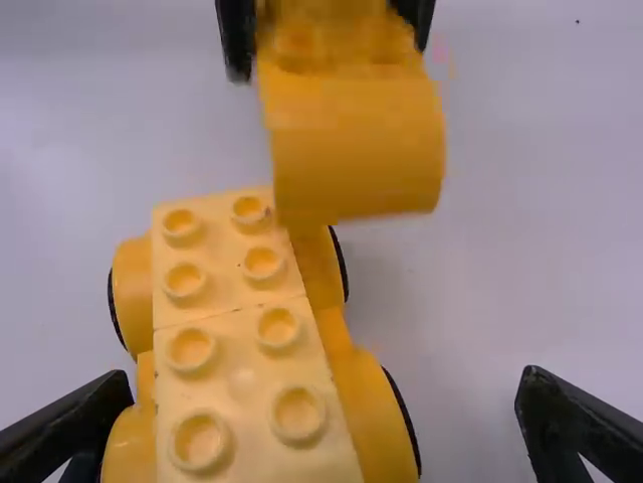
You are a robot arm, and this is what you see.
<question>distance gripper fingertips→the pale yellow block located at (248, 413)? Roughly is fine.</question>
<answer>Approx. 3 centimeters</answer>
